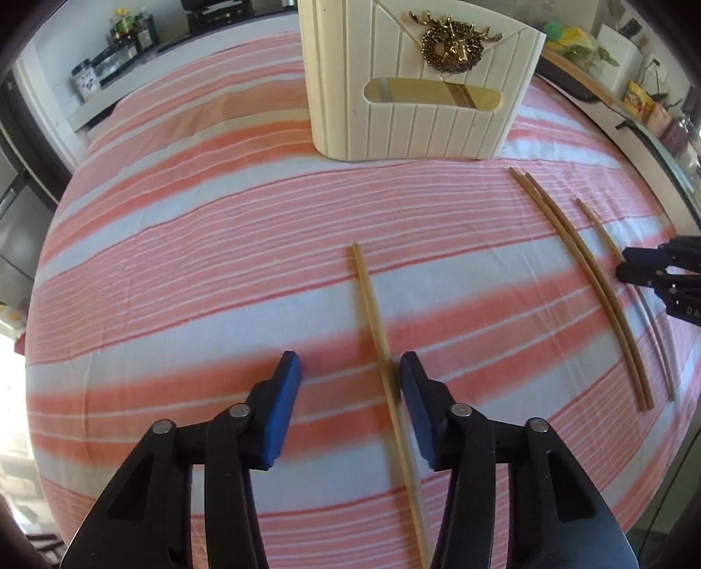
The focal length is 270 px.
Q: Depth reading at the spot at pixel (x=500, y=318)?
[A] 16 in
[B] 5 in
[C] 3 in
[D] 9 in
A: B
Q: please estimate depth for the spot at pixel (x=472, y=134)
[A] 6 in
[B] 14 in
A: A
Q: I'd like to know the distance between the spot at pixel (x=483, y=150) and the spot at pixel (x=500, y=318).
[A] 5 in
[B] 9 in
[C] 3 in
[D] 14 in
A: A
Q: Say the depth of the spot at pixel (x=285, y=511). Roughly is fine.
A: 4 in
Q: Estimate the distance that separates the spot at pixel (x=446, y=446) and the spot at pixel (x=430, y=311).
[A] 3 in
[B] 1 in
A: A
Q: Along the viewing direction, how far away is the spot at pixel (x=533, y=292)?
[A] 10 in
[B] 36 in
[C] 19 in
[D] 5 in
A: D
Q: I want to know how far the spot at pixel (x=285, y=511) is from the spot at pixel (x=472, y=134).
[A] 10 in
[B] 5 in
A: A
